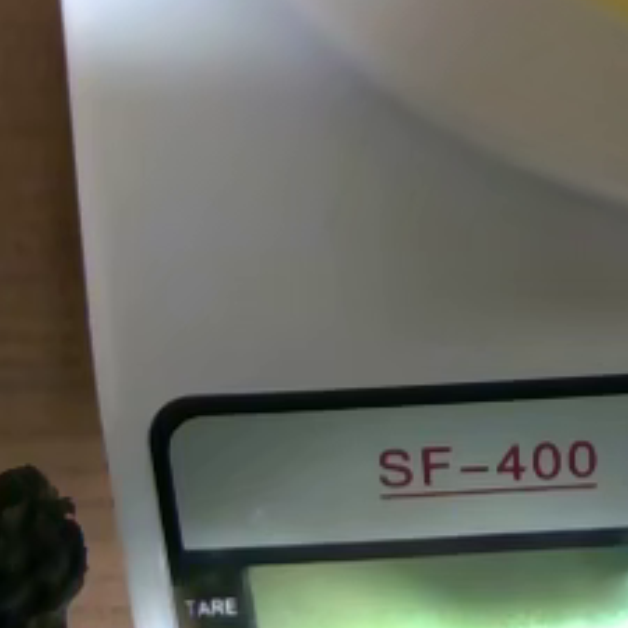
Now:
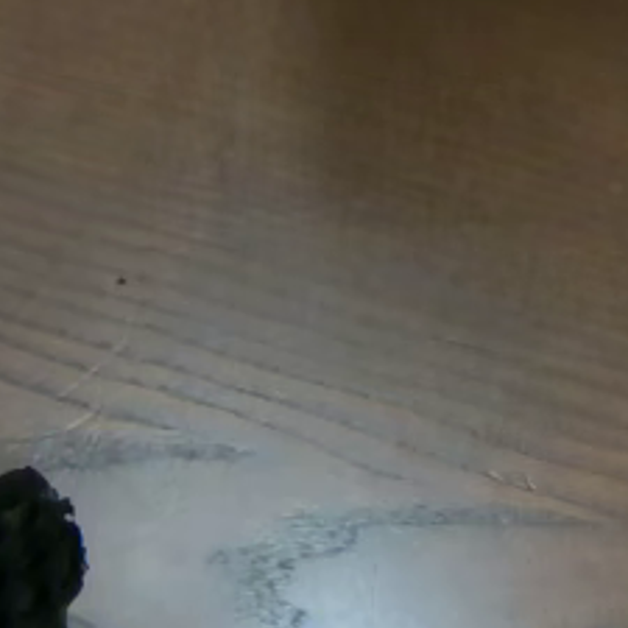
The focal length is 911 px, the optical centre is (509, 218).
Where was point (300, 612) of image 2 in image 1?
out of view
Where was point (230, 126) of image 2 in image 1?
out of view
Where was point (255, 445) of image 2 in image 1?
out of view
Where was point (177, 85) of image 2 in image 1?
out of view
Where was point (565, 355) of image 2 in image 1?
out of view
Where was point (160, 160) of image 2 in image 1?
out of view
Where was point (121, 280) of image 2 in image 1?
out of view
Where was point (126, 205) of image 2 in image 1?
out of view
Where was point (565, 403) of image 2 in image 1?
out of view
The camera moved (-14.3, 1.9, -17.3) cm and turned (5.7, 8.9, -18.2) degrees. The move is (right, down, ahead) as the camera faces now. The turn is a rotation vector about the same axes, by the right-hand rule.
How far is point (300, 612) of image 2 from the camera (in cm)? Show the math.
Match in image 1: out of view, so can't triangulate
Estimated depth ≈ 25.9 cm
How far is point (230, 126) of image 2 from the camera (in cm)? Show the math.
Match in image 1: out of view, so can't triangulate
Estimated depth ≈ 25.2 cm
